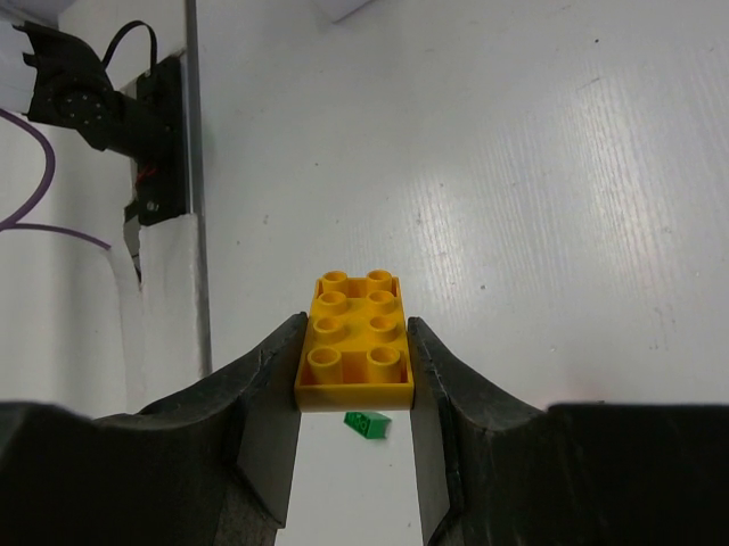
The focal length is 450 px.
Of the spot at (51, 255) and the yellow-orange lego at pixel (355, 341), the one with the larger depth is the spot at (51, 255).
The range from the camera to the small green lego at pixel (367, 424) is 338 mm.
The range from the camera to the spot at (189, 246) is 475 mm.
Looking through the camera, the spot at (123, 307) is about 531 mm away.
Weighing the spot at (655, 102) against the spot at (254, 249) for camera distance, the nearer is the spot at (655, 102).
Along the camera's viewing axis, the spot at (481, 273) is 328 mm out.
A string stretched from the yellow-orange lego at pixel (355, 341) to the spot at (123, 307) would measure 493 mm.
